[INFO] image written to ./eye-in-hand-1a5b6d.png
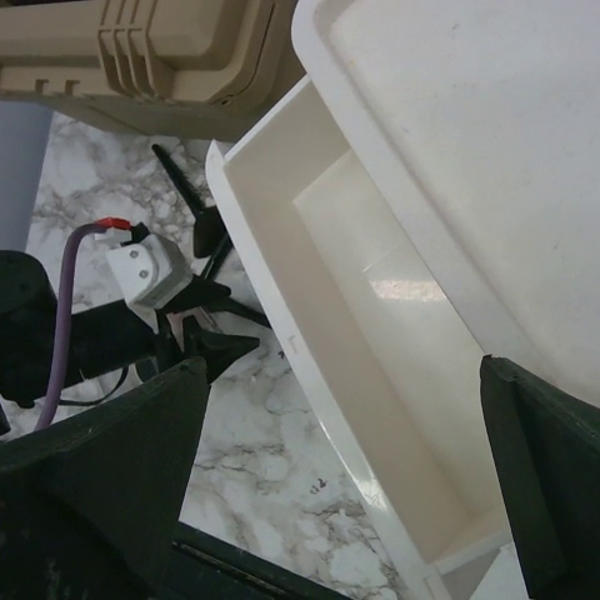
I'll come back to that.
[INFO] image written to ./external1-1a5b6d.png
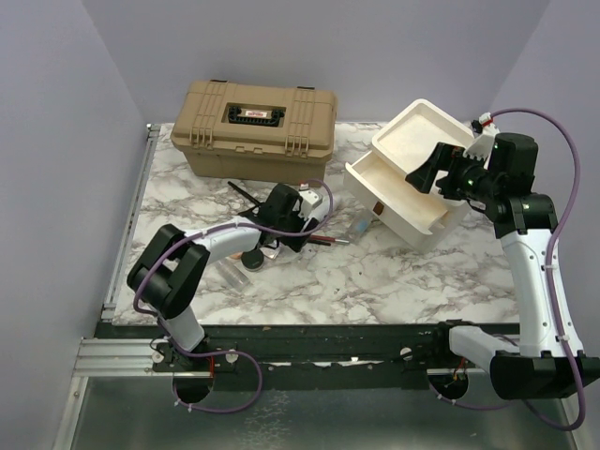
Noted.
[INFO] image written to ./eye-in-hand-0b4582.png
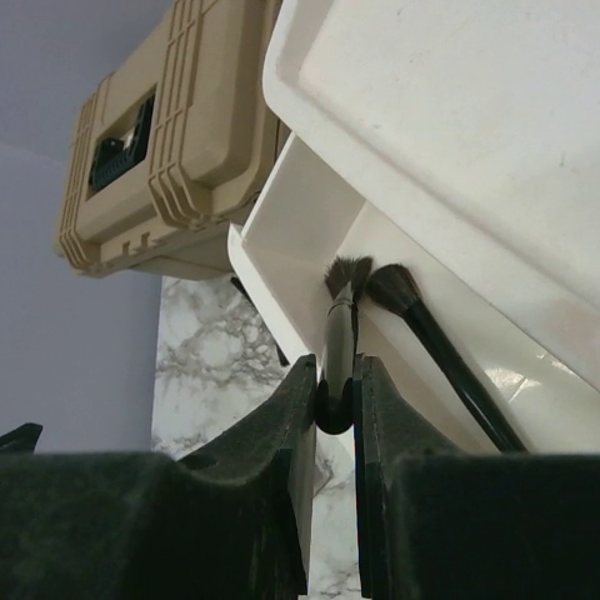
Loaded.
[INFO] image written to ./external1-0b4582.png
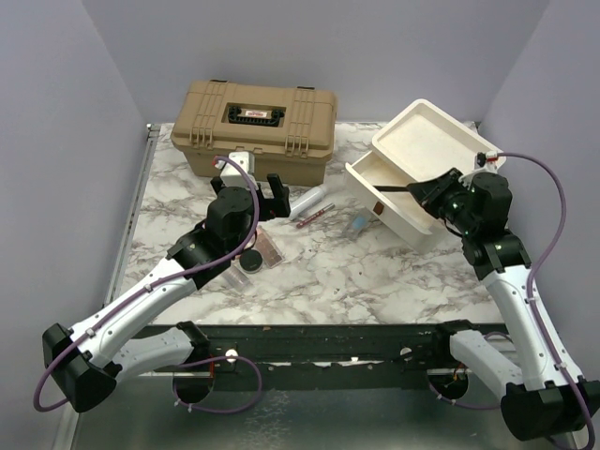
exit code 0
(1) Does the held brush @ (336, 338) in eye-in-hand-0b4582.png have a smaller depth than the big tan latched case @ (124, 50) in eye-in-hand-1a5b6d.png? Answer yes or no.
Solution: yes
